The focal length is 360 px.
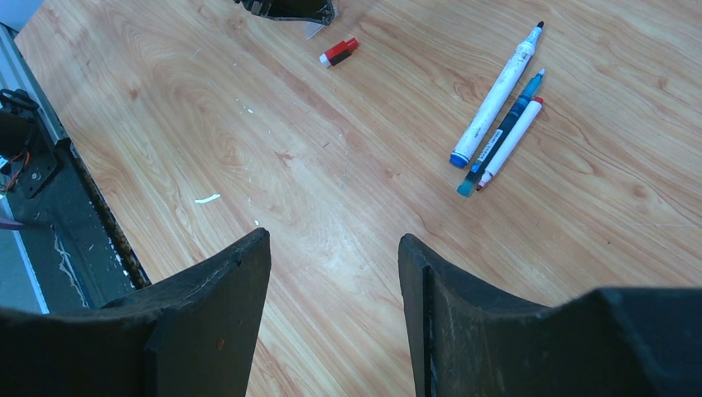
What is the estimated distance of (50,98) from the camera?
539 mm

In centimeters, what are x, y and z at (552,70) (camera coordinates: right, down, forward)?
(16.7, -10.2, 28.6)

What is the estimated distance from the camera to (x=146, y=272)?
39.2 cm

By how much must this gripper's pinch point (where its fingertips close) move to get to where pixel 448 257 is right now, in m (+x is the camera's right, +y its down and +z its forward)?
(0.086, 0.031, 0.134)

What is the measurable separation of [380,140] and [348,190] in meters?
0.055

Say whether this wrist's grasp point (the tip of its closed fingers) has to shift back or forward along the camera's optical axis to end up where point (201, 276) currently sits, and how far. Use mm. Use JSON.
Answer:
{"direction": "back", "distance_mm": 56}

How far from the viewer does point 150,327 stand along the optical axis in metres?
0.059

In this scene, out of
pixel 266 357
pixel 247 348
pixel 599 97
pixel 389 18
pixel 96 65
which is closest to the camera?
pixel 247 348

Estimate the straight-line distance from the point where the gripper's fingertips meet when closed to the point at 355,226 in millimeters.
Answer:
168

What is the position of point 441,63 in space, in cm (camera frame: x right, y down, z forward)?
(8.6, -12.1, 32.2)

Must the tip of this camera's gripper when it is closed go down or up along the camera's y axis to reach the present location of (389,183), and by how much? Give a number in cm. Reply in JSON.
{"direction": "up", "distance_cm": 3.0}

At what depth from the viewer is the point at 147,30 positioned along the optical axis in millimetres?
488

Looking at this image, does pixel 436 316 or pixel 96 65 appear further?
pixel 96 65

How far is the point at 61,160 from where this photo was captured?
1.601 ft

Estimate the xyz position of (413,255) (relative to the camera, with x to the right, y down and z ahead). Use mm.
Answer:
(21, 19, 114)

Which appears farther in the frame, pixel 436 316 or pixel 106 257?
pixel 106 257

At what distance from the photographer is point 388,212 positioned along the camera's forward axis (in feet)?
1.013

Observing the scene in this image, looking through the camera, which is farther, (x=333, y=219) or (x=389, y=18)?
(x=389, y=18)

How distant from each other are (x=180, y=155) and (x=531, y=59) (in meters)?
0.372

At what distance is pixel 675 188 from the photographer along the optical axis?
0.240 metres

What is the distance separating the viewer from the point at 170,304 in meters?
0.073

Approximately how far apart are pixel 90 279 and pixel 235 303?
42.3cm

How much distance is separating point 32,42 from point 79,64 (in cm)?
15.4

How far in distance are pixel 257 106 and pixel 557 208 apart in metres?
0.303

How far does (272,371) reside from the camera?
0.314 metres

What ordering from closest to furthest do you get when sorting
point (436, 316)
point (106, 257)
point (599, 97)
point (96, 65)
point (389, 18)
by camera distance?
1. point (436, 316)
2. point (599, 97)
3. point (389, 18)
4. point (106, 257)
5. point (96, 65)

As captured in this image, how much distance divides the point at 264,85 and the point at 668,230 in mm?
374
